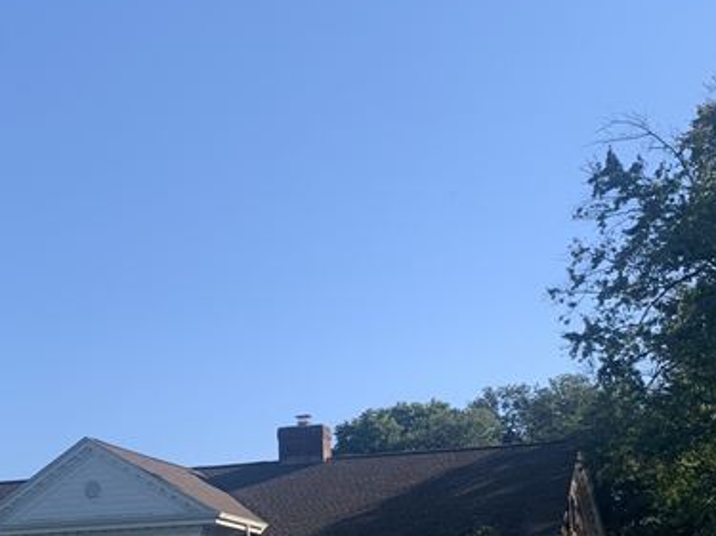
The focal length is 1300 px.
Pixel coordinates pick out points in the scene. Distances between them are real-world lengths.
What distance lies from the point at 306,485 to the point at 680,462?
973cm

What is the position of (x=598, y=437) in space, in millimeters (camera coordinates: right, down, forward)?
(6627, 4785, 37088)

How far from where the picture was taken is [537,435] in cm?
7070

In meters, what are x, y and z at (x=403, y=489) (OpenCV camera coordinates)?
(1.21, 5.88, 34.44)

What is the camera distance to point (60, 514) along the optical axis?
31.4 metres

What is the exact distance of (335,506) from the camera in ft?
111

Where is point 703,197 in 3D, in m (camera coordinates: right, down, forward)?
(7.59, -1.48, 30.65)

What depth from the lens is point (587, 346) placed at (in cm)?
3263

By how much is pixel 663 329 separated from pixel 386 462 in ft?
29.5

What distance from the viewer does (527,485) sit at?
33139mm

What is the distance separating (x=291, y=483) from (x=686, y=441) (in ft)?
35.7

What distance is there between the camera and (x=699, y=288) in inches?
1216

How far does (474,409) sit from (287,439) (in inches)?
1595

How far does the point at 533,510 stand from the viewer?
103ft

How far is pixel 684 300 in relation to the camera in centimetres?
3144

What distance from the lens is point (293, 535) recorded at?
32.3 m

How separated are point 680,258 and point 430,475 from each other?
9.05m
